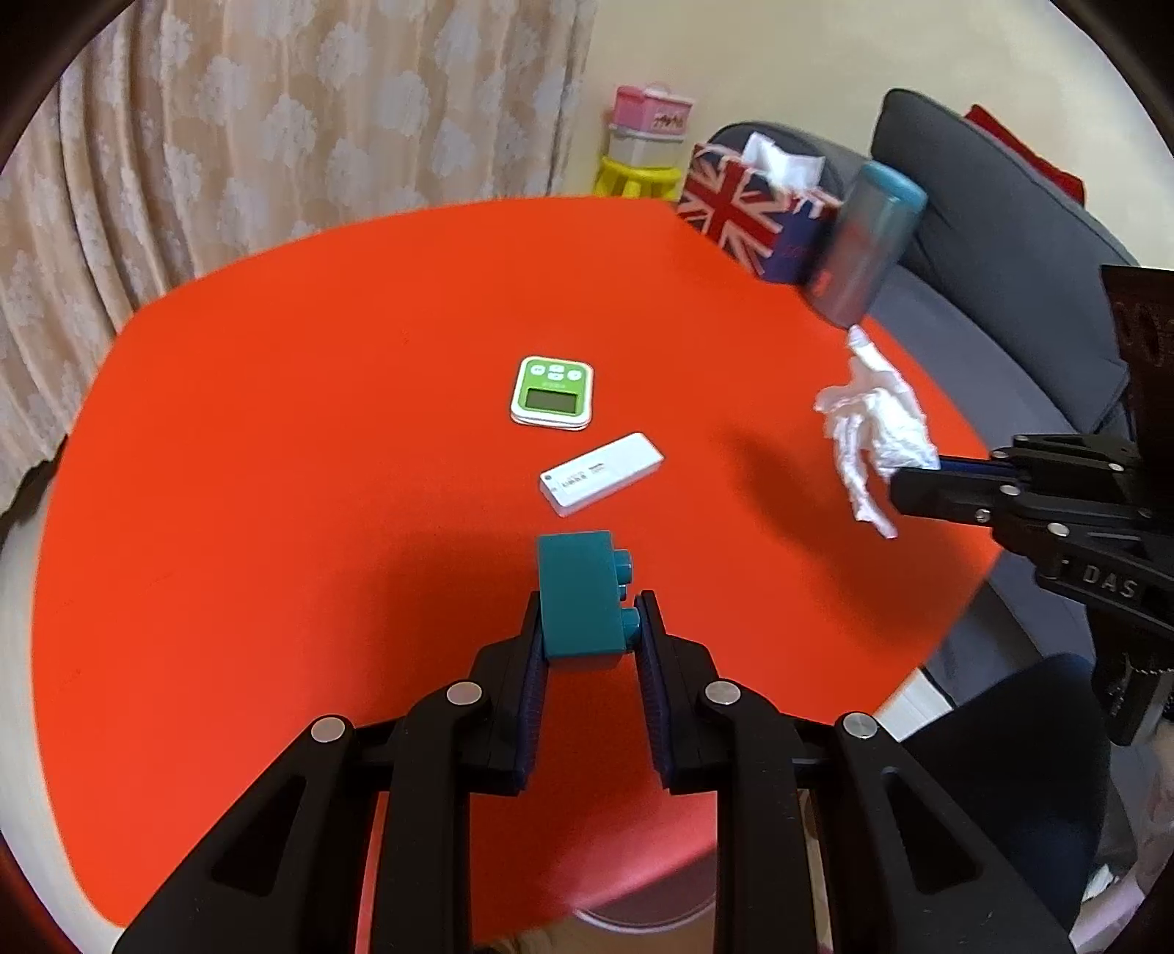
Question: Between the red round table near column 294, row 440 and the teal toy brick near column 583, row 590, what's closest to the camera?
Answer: The teal toy brick.

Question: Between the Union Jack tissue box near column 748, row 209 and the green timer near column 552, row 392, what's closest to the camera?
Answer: The green timer.

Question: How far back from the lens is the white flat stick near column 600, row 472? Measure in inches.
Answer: About 8.0 inches.

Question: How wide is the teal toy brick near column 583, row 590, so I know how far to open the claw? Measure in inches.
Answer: About 0.8 inches.

